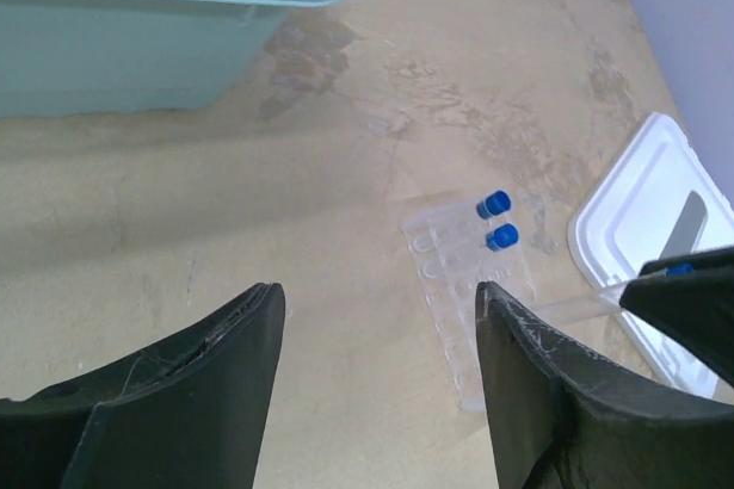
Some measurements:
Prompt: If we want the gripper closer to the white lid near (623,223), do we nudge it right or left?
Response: Right.

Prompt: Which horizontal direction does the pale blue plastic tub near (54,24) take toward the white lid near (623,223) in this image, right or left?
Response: Right.

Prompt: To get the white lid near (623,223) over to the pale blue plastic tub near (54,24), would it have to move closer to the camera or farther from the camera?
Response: Closer.

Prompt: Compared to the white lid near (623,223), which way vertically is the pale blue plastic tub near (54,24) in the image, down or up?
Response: Up.

